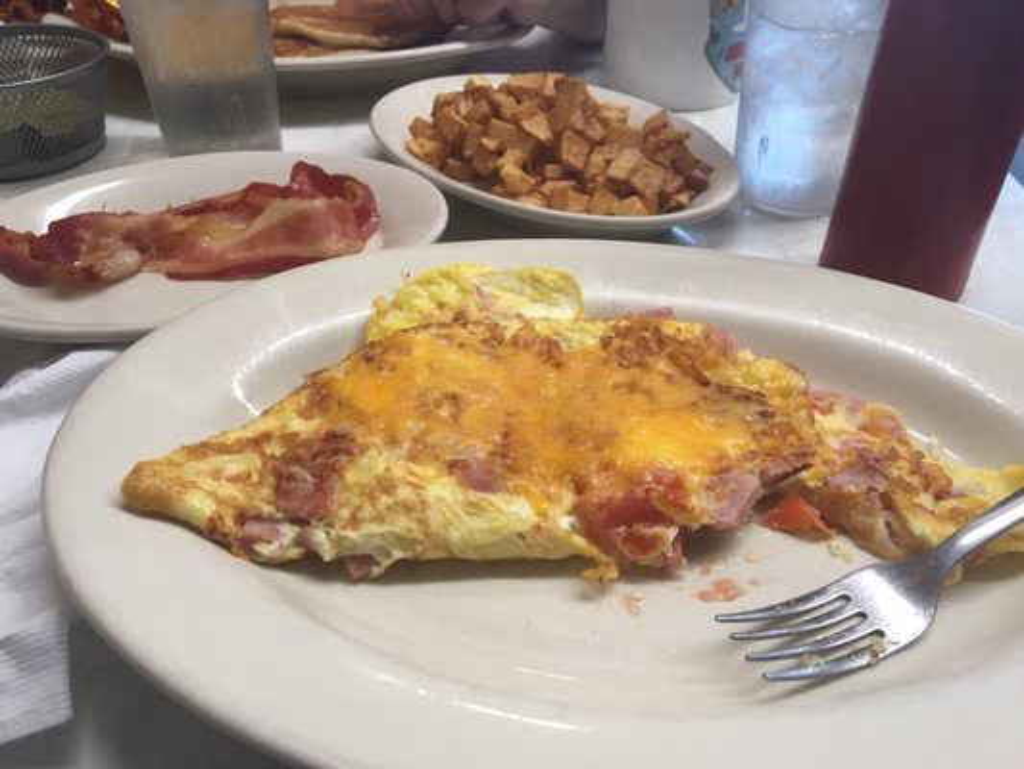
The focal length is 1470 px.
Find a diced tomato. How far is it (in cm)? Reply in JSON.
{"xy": [798, 518], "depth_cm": 55.4}
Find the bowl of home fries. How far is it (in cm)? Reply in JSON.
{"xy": [556, 152], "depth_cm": 75.9}
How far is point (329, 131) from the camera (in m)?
0.886
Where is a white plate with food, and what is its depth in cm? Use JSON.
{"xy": [375, 60], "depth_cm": 87.6}
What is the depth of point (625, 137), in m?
0.768
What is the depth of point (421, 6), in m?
0.934
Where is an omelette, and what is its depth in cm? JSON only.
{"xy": [498, 450], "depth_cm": 53.7}
